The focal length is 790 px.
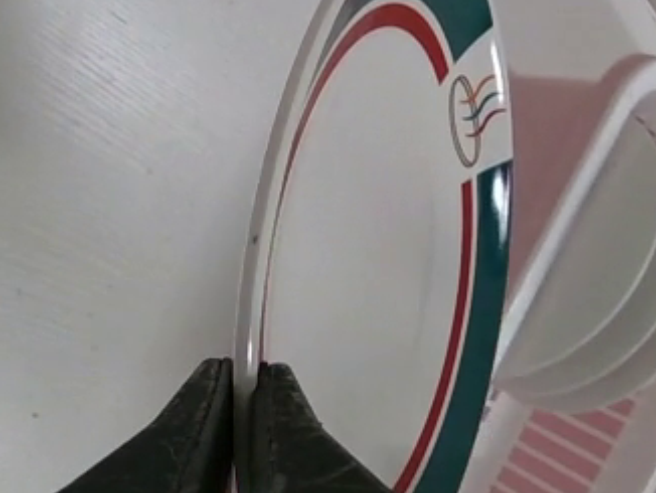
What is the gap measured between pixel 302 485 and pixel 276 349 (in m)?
0.094

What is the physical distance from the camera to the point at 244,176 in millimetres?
462

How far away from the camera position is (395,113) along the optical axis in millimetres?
208

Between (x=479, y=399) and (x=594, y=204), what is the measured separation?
7.87 inches

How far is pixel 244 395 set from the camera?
0.131 m

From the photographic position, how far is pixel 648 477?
0.625 m

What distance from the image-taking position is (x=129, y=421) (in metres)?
0.461

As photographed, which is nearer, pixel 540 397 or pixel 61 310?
pixel 61 310

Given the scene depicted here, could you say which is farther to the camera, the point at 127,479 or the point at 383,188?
the point at 383,188

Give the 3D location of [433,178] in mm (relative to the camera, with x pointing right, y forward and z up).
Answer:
(31, 242, 20)

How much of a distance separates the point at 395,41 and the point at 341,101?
27 mm

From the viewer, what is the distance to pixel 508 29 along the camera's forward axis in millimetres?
586

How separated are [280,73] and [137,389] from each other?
0.203m

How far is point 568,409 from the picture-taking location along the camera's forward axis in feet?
1.646

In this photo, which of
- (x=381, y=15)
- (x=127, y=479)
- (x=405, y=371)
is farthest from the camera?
(x=405, y=371)

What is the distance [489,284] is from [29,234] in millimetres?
232

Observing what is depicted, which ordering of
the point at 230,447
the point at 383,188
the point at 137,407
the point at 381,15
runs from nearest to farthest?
the point at 230,447
the point at 381,15
the point at 383,188
the point at 137,407

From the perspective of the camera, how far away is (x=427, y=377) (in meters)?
0.252

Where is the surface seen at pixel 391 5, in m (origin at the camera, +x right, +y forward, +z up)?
(0.014, 0.186, 0.055)

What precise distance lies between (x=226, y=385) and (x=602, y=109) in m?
0.357

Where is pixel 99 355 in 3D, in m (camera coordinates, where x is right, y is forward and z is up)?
(-0.129, 0.434, -0.061)

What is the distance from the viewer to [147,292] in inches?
17.46

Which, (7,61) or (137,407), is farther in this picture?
(137,407)
